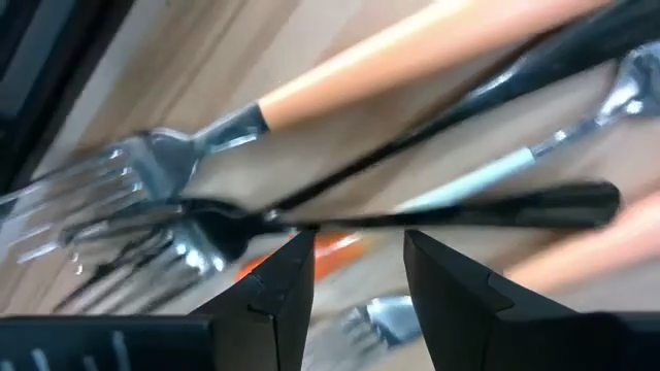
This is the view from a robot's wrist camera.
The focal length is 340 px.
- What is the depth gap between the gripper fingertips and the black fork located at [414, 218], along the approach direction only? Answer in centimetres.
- 0.5 cm
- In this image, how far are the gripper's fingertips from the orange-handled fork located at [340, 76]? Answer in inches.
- 2.1 in
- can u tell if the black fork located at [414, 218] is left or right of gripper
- Right
